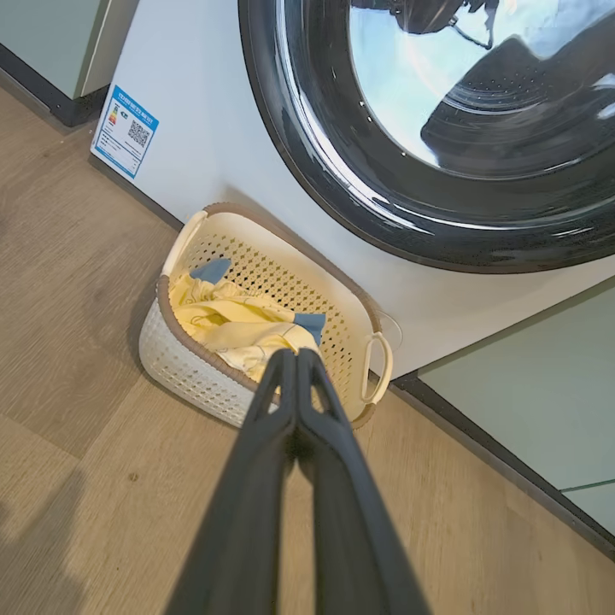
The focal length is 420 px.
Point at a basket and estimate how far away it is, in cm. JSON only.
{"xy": [277, 270], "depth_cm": 59.8}
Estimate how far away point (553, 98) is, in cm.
38.4
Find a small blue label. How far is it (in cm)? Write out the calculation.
Position in the image: (129, 125)
Endpoints: (100, 121), (148, 143)
Size in the image = sqrt((148 - 100)**2 + (143 - 121)**2) = 53 px
Actual size ~ 7.4 cm
Distance from the camera = focal length * actual size / size in the image = 420 * 7.4 / 53 = 58.6 cm
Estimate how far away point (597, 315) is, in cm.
50.7
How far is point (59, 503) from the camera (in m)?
0.40
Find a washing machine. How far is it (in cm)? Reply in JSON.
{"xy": [489, 143], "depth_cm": 42.7}
